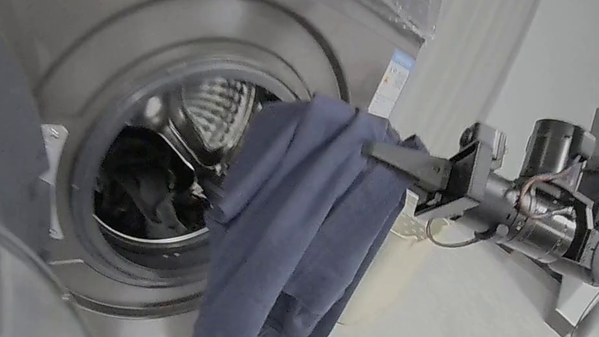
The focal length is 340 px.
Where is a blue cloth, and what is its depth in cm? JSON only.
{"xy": [302, 216], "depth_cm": 28.6}
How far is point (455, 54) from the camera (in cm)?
148.8
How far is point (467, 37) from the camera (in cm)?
145.6
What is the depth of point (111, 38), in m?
0.26
